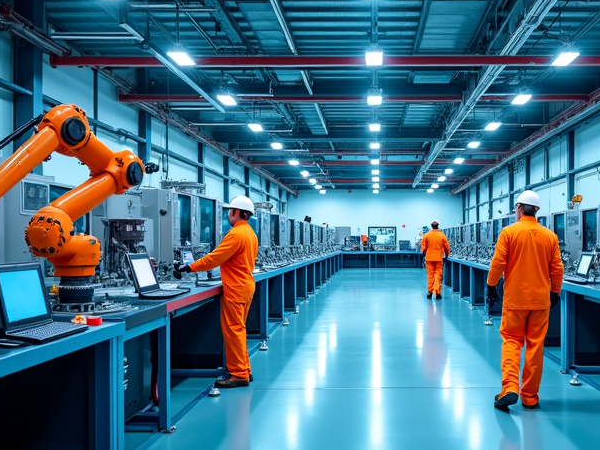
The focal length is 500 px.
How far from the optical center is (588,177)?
8824 mm

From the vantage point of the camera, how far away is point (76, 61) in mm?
6122

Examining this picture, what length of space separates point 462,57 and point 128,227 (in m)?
4.45

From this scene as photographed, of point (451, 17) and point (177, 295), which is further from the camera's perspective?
point (451, 17)

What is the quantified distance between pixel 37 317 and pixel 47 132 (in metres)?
0.82

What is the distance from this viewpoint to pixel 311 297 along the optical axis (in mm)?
9757

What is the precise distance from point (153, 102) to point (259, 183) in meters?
9.09

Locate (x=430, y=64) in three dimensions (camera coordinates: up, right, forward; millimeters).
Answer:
(1936, 1592, 5987)

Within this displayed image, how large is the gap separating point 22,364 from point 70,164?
574 centimetres

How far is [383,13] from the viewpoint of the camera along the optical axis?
5.85 metres

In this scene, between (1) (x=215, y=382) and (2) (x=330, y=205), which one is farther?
(2) (x=330, y=205)

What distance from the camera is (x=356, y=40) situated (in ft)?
21.9

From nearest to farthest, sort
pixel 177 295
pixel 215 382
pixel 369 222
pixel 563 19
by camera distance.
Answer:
pixel 177 295 < pixel 215 382 < pixel 563 19 < pixel 369 222

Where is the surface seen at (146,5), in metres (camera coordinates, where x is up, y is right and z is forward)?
(2.24, -1.54, 5.45)

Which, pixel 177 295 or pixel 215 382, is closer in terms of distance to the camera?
pixel 177 295

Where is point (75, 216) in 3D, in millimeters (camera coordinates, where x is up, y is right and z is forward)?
(35, -1048, 2510)

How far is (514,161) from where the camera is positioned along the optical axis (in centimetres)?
1287

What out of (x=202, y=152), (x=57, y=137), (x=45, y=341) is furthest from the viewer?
(x=202, y=152)

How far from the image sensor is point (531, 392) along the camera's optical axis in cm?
321

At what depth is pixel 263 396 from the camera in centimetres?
368

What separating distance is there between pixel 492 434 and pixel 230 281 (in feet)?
6.90

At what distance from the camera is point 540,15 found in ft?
14.9

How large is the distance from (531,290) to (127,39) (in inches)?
207
